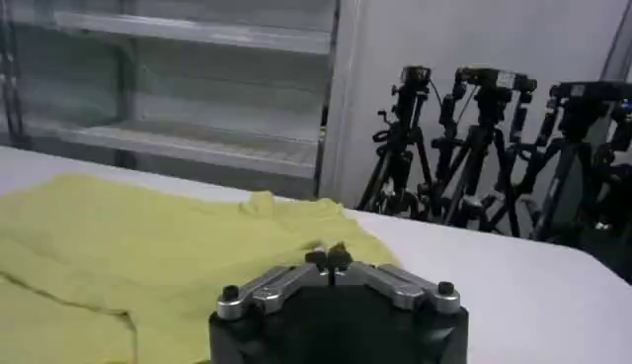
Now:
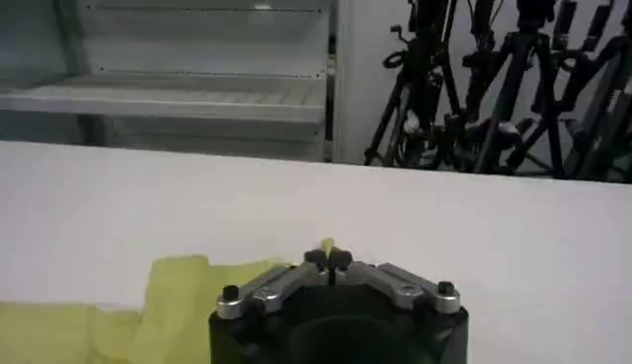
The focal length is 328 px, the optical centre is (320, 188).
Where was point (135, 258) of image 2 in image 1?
[170, 231]
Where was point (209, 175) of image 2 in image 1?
[219, 197]
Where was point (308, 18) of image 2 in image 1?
[316, 96]
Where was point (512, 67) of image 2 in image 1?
[472, 152]
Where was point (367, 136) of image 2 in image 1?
[358, 197]
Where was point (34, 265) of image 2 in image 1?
[114, 227]
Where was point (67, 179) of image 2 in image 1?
[127, 188]
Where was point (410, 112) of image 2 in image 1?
[390, 178]
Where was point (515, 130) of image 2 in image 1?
[480, 204]
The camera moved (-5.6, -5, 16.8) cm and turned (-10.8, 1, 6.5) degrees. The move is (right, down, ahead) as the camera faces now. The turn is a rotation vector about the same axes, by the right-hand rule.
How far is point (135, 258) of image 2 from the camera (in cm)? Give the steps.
In image 1: (170, 231)
Lens distortion: small
Without the rotation = (170, 231) rotated by (10.8, -1, -6.5) degrees = (167, 186)
Parallax in y = 186 - 258 = -72 px
Pixels from centre = 186 - 188 = -2 px
Depth = (focal length * move down - pixels from centre * move ahead) / parallax = (328 * (-5) - (-2) * 16.8) / (-72) = (-1640 - (-33.6)) / (-72) = -1606.4 / (-72) = 22.3 cm
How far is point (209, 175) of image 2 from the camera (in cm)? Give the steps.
In image 1: (219, 197)
Lens distortion: small
Without the rotation = (219, 197) rotated by (10.8, -1, -6.5) degrees = (210, 147)
Parallax in y = 147 - 175 = -28 px
Pixels from centre = 147 - 188 = -41 px
Depth = (focal length * move down - pixels from centre * move ahead) / parallax = (328 * (-5) - (-41) * 16.8) / (-28) = (-1640 - (-688.8)) / (-28) = -951.2 / (-28) = 34.0 cm
